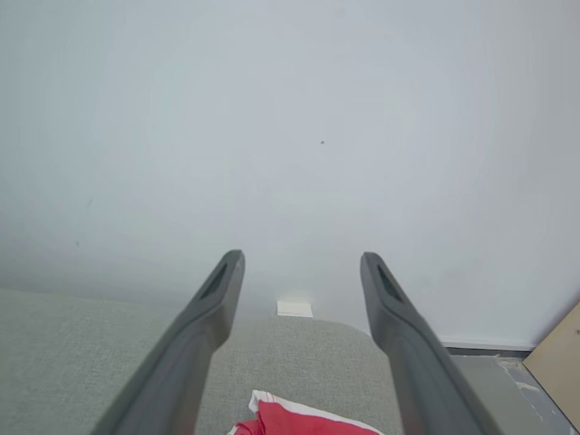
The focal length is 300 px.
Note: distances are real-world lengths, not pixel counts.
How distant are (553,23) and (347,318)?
2.062 ft

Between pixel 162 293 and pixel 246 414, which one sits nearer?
pixel 246 414

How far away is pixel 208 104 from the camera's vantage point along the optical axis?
471 mm

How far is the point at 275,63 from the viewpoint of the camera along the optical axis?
1.485ft

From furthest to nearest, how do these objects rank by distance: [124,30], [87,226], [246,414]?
[87,226] → [124,30] → [246,414]

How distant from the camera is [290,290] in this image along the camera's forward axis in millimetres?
618

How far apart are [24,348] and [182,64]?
401 mm

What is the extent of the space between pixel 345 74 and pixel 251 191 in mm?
236

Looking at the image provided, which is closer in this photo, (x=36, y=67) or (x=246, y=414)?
(x=246, y=414)

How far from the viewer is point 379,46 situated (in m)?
0.445

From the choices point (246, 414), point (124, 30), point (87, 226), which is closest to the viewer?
point (246, 414)

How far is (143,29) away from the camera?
433 millimetres

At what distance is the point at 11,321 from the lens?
0.331 m

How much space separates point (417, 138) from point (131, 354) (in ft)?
1.659

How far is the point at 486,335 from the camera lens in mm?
698

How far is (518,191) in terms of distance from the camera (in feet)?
1.747

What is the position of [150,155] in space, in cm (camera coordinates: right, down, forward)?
(-22.2, -9.8, 49.7)

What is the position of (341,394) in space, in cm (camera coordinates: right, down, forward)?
(5.5, 19.0, 30.2)

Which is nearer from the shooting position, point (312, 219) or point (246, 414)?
point (246, 414)

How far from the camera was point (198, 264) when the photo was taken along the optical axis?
582 millimetres

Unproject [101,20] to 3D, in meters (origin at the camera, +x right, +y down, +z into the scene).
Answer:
(-0.255, -0.267, 0.427)

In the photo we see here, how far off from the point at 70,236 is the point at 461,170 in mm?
708

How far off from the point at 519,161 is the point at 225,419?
60.5 cm
